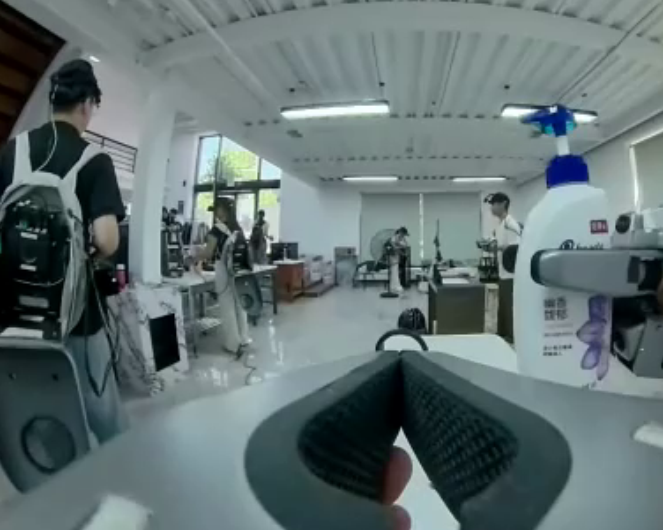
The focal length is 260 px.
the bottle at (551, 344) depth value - 0.15 meters.
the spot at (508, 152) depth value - 3.66 meters.
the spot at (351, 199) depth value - 4.65 meters.
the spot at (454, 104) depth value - 2.55 meters.
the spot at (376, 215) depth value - 4.64 meters.
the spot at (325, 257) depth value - 4.97 meters.
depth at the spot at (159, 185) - 2.39 meters.
